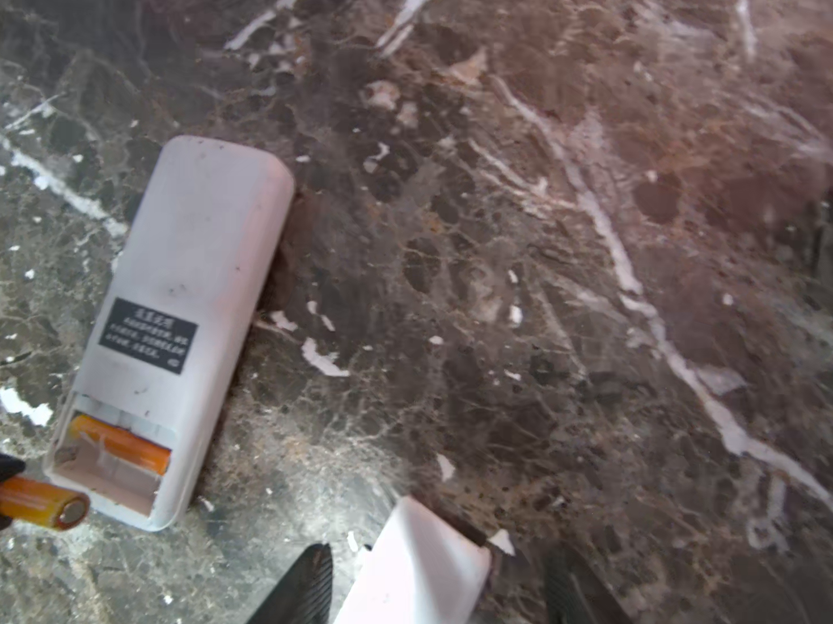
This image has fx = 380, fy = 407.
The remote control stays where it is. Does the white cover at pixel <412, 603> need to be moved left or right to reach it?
Left.
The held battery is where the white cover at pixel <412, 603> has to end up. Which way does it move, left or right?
Left.
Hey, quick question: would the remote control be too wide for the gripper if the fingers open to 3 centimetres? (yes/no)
Yes.
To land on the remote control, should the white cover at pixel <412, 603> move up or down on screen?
Up.
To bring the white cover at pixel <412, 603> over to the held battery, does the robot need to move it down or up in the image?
Up.
